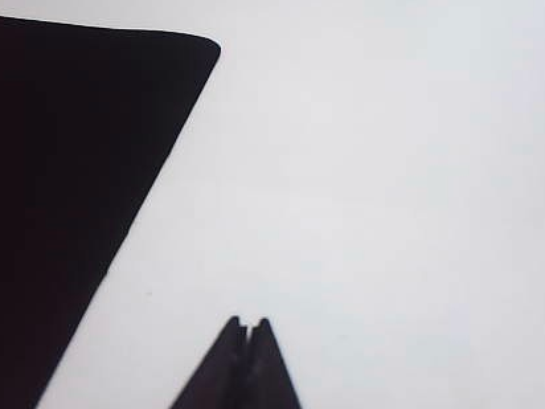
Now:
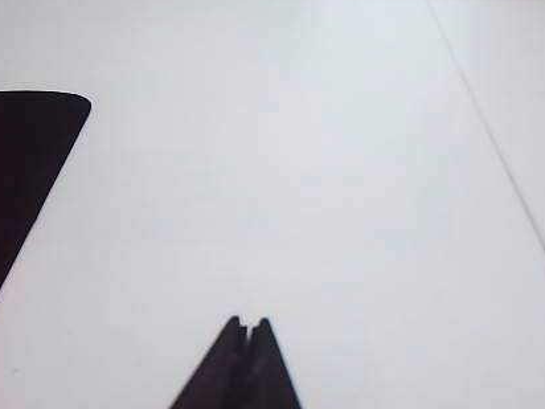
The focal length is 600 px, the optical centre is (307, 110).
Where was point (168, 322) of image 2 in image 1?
[293, 270]
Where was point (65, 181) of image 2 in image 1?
[195, 122]
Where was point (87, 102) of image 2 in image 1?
[217, 47]
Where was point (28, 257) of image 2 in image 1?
[160, 190]
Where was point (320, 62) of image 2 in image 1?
[450, 25]
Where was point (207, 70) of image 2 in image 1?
[332, 25]
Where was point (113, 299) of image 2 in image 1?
[239, 241]
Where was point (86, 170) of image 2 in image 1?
[214, 113]
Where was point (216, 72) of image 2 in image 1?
[341, 27]
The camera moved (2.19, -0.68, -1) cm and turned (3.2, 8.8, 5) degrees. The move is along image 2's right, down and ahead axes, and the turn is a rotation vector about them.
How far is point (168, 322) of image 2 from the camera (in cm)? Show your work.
Match in image 1: (293, 270)
Lens distortion: small
With the camera's turn undone = (293, 270) rotated by (-3.2, -8.8, -5) degrees = (215, 314)
Disparity in x = 215 - 168 = 47 px
Pixels from centre = 215 - 307 = -92 px
Depth = (focal length * move right - pixels from centre * move ahead) / disparity = (600 * 2.19 - (-92) * (-1)) / 47 = (1314 - 92) / 47 = 1222 / 47 = 26.0 cm
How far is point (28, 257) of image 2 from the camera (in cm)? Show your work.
Match in image 1: (160, 190)
Lens distortion: small
With the camera's turn undone = (160, 190) rotated by (-3.2, -8.8, -5) degrees = (65, 247)
Disparity in x = 65 - 28 = 37 px
Pixels from centre = 65 - 307 = -242 px
Depth = (focal length * move right - pixels from centre * move ahead) / disparity = (600 * 2.19 - (-242) * (-1)) / 37 = (1314 - 242) / 37 = 1072 / 37 = 29.0 cm
